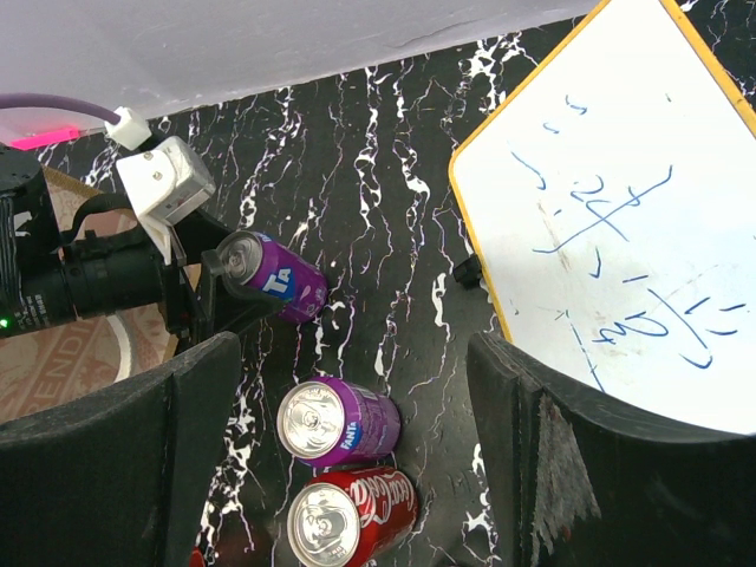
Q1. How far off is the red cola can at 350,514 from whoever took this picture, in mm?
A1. 302 mm.

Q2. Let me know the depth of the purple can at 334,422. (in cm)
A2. 32.6 cm.

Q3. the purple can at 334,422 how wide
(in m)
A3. 0.059 m.

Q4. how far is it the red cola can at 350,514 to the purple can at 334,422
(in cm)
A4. 6.0 cm.

